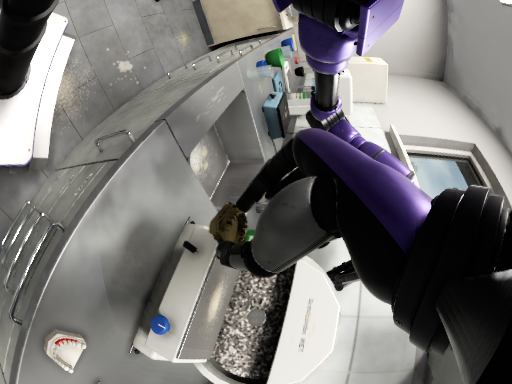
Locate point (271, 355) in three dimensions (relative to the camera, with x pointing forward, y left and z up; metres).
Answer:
(0.282, -0.027, -0.289)

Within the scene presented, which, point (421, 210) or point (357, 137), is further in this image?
point (357, 137)

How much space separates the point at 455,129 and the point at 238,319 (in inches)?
75.78

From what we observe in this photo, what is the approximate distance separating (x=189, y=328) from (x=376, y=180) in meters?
0.299

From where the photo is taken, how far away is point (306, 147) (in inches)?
6.67

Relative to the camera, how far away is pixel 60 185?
1.423 ft

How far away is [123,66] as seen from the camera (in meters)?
0.991

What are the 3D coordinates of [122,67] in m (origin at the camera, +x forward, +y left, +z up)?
(0.986, 0.890, 0.830)

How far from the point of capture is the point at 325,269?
713 millimetres

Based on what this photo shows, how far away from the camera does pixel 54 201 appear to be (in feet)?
1.220

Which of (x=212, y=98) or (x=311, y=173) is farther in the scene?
(x=212, y=98)

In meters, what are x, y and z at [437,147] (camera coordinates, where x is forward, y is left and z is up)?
(1.072, -1.342, 0.329)

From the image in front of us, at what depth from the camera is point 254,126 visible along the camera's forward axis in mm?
849

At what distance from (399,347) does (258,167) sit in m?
0.960

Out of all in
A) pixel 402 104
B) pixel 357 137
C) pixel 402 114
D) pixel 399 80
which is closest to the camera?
pixel 357 137

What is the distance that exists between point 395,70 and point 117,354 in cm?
323.0

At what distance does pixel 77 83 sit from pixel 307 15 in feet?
3.972

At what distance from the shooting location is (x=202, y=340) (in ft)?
0.886

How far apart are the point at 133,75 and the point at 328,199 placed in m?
1.552

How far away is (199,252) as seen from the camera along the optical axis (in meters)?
0.332

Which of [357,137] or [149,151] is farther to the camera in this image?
[357,137]

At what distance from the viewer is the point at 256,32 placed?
161.1 centimetres

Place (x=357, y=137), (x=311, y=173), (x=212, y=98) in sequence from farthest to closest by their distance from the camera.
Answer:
(x=357, y=137)
(x=212, y=98)
(x=311, y=173)
